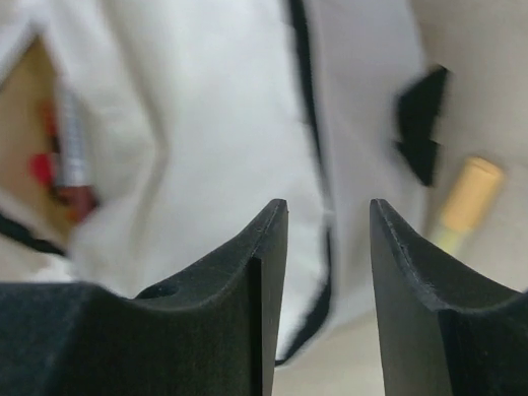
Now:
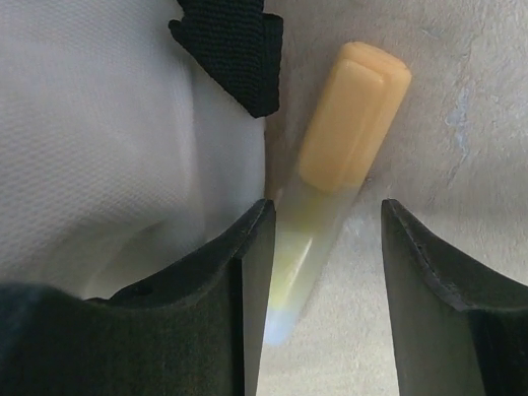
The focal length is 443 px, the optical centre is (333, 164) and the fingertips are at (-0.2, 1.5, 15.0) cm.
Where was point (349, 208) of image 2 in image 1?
[469, 248]
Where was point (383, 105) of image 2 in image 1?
[488, 187]
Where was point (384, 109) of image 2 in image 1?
[488, 190]
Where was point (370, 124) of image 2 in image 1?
[480, 196]
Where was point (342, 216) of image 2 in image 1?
[465, 250]
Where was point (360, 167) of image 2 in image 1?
[475, 219]
